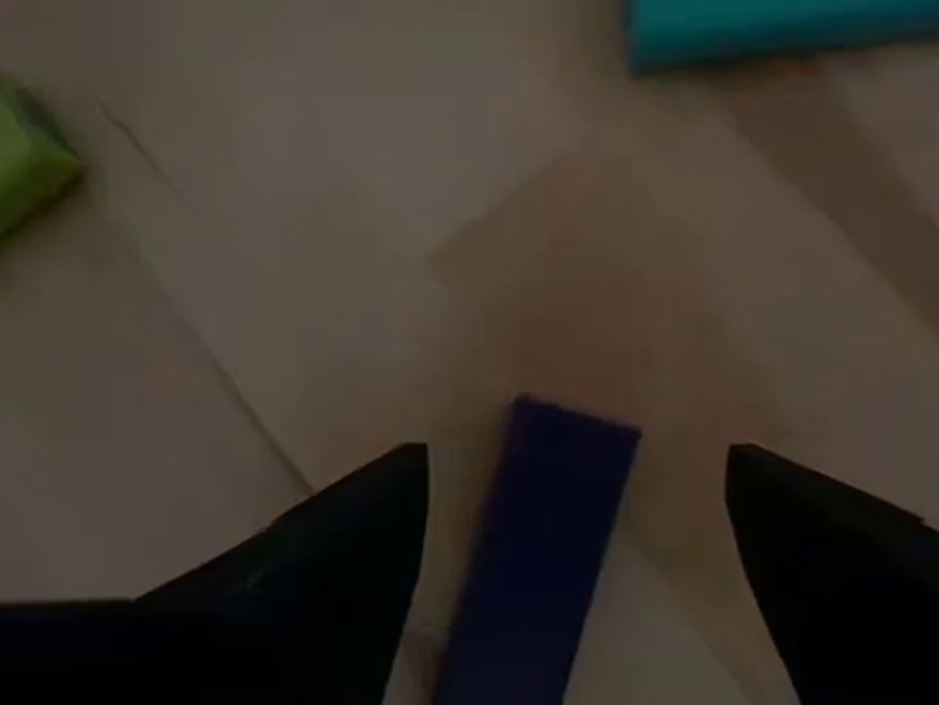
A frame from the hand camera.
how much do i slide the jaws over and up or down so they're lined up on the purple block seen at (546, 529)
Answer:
Approximately 0.6 cm left and 1.9 cm down.
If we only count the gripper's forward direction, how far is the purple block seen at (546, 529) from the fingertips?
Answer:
0.8 cm in the pointing direction.
